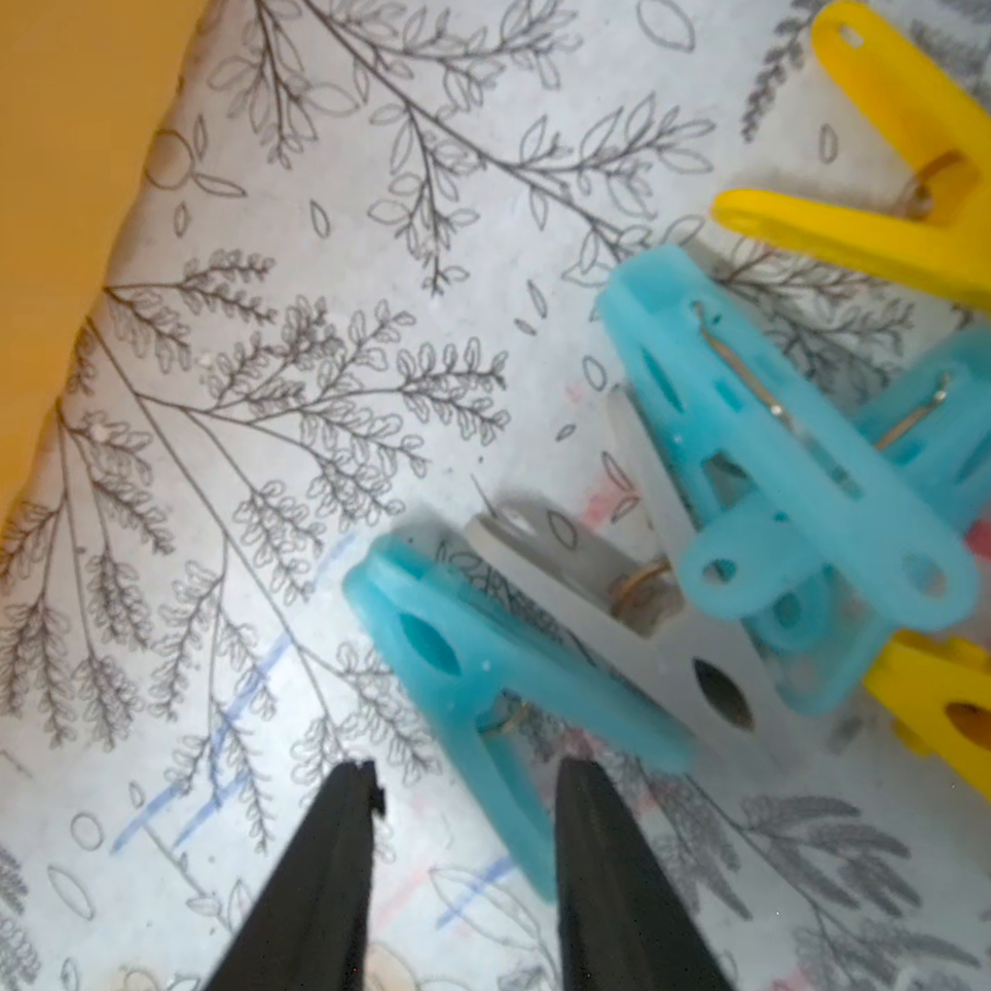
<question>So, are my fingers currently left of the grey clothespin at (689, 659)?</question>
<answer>Yes.</answer>
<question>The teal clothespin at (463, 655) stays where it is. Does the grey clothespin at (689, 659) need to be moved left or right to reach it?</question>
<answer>Left.</answer>
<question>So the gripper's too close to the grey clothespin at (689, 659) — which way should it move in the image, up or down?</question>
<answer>Down.</answer>
